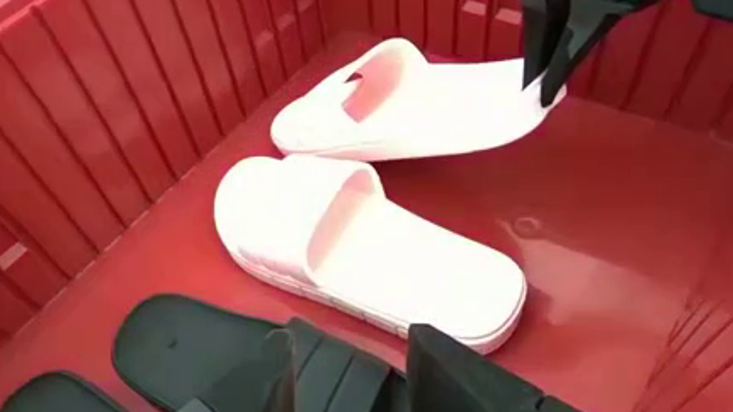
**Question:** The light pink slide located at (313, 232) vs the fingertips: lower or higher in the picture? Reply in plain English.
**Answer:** In the picture, the light pink slide located at (313, 232) appears higher than the fingertips.

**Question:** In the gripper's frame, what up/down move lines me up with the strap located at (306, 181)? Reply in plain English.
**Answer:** The up/down move of the end effector in its own frame that lines it up with the strap located at (306, 181) is 0.027 meters down.

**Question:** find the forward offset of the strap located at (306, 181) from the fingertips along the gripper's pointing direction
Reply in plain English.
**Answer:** Depth-wise, along the approach, the strap located at (306, 181) lies in front of the fingers by 0.287 meters.

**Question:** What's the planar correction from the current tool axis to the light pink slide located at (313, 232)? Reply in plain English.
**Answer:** To center the light pink slide located at (313, 232) on the tool axis, the gripper moves 0.005 meters to the left and 0.053 meters down.

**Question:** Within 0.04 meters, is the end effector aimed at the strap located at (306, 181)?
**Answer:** Yes

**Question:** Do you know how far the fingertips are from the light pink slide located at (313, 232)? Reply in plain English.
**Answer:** From the end effector fingertips to the light pink slide located at (313, 232) it is 0.257 meters.

